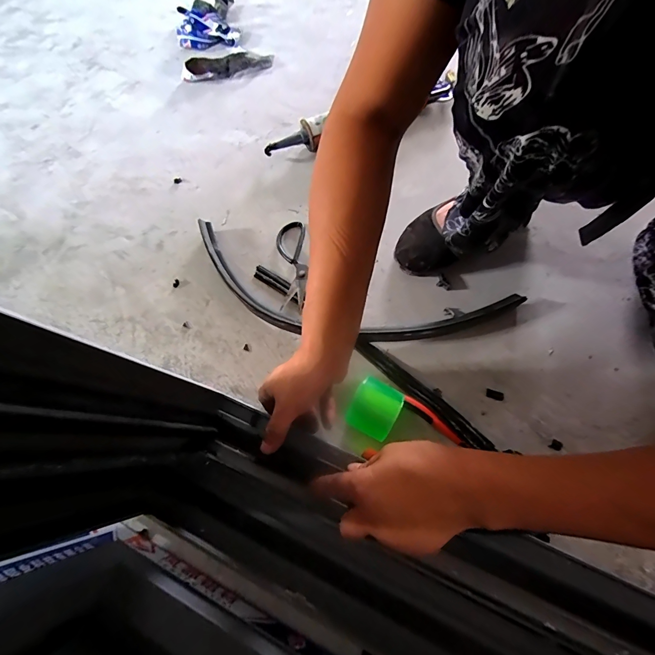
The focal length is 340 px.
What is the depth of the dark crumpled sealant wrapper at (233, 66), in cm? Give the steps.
Endpoints: (183, 71), (273, 60)
Real size ≈ 20.5 cm
Apparent size = √((273 − 183)² + (71 − 60)²) = 91 px
Depth = focal length × real size ÷ apparent size = 340 × 20.5 ÷ 91 = 76.6 cm
